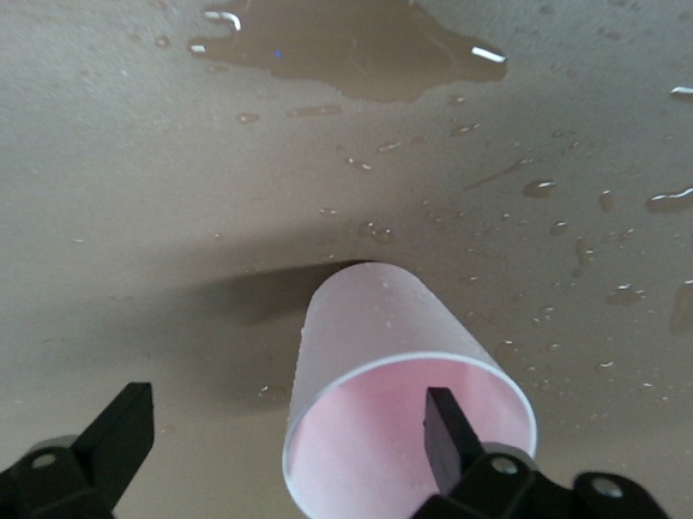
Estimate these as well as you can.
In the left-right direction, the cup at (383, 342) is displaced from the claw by 0.03 m to the right.
